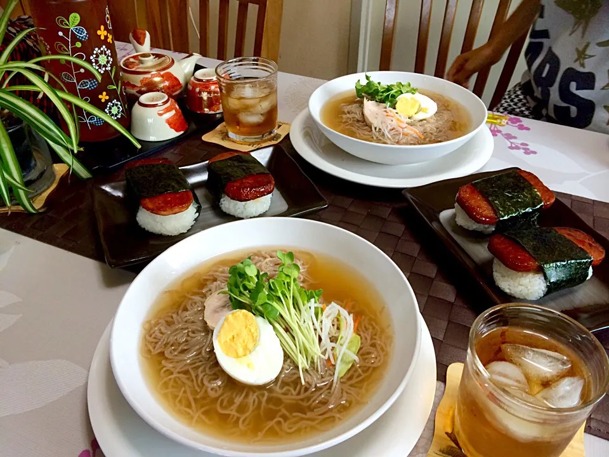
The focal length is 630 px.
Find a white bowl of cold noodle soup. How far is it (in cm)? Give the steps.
Position in the image: (399, 123)
Opposite edges: (310, 113), (485, 120)
Size in the image = sqrt((485 - 310)^2 + (120 - 113)^2) = 175 px
Physical size ≈ 20.9 cm
Depth = focal length * physical size / size in the image = 630 * 20.9 / 175 = 75.2 cm
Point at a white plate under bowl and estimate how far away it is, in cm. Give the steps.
Position in the image: (383, 172)
Opposite edges: (295, 149), (482, 166)
Size in the image = sqrt((482 - 295)^2 + (166 - 149)^2) = 188 px
Physical size ≈ 21.0 cm
Depth = focal length * physical size / size in the image = 630 * 21.0 / 188 = 70.4 cm
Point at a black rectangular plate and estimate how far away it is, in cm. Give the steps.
Position in the image: (150, 245)
Opposite edges: (99, 230), (310, 181)
Size in the image = sqrt((310 - 99)^2 + (230 - 181)^2) = 217 px
Physical size ≈ 22.0 cm
Depth = focal length * physical size / size in the image = 630 * 22.0 / 217 = 63.9 cm
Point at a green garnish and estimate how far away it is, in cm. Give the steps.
Position in the image: (279, 305)
Opposite edges: (245, 259), (318, 360)
Size in the image = sqrt((318 - 245)^2 + (360 - 259)^2) = 125 px
Physical size ≈ 9.9 cm
Depth = focal length * physical size / size in the image = 630 * 9.9 / 125 = 49.9 cm
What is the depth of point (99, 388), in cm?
46.5
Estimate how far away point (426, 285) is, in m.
0.568
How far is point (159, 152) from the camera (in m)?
0.742
